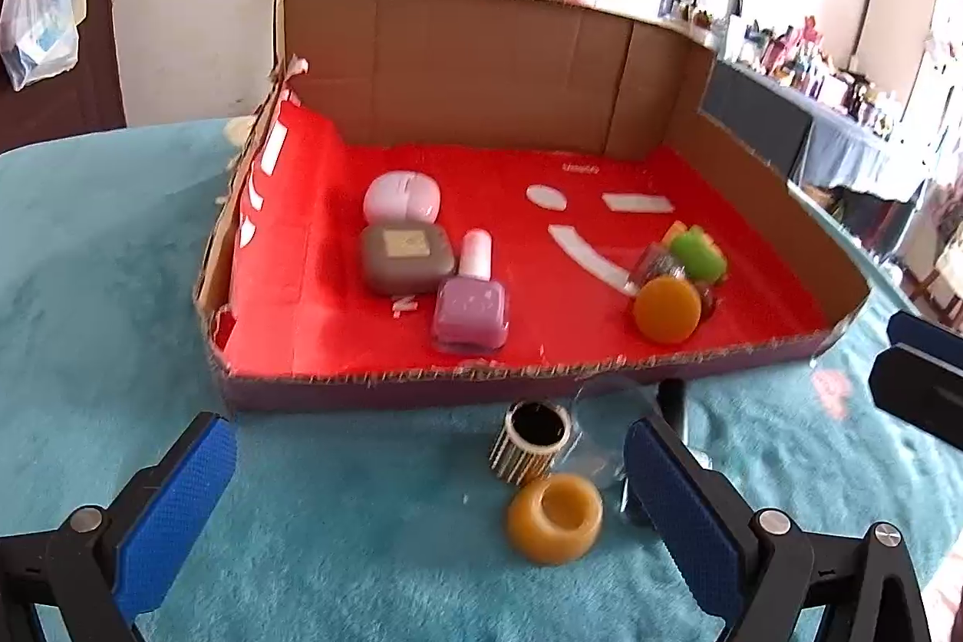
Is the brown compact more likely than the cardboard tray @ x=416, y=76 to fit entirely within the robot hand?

yes

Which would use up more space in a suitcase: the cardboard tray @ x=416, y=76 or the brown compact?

the cardboard tray

